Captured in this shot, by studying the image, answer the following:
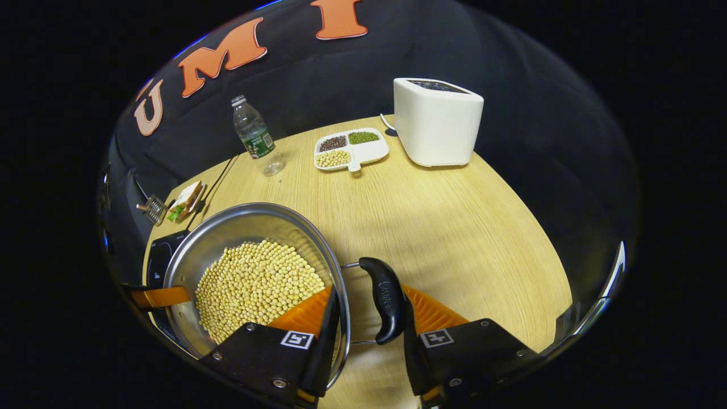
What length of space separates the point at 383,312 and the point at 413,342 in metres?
0.037

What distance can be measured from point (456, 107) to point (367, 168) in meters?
0.196

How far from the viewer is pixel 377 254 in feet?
0.690

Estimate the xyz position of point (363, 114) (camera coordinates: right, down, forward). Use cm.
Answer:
(-0.4, -34.8, 52.0)

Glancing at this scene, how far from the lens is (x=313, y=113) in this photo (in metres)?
0.486

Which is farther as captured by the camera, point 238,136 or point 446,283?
point 238,136

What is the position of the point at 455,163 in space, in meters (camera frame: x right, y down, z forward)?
(0.154, -0.087, 0.273)

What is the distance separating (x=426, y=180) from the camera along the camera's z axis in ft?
0.923

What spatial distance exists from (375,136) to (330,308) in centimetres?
37.8

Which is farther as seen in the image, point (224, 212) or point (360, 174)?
point (360, 174)

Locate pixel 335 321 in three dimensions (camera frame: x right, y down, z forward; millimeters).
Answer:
(-18, 80, 93)

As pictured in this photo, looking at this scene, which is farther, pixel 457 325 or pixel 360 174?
pixel 360 174

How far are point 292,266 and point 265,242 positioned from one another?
57 mm

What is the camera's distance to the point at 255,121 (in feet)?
0.856

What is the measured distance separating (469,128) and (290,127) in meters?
0.522

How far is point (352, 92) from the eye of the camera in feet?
1.479

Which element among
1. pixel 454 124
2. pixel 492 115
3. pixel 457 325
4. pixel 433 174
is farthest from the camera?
pixel 492 115

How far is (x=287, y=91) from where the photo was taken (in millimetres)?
401

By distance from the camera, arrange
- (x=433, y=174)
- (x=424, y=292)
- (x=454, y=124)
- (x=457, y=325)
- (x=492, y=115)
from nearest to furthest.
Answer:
(x=457, y=325) < (x=424, y=292) < (x=454, y=124) < (x=433, y=174) < (x=492, y=115)

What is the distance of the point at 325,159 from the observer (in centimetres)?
32.8

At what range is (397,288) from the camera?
11.0 cm

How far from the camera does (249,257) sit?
0.198 m

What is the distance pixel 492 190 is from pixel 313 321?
0.312 meters
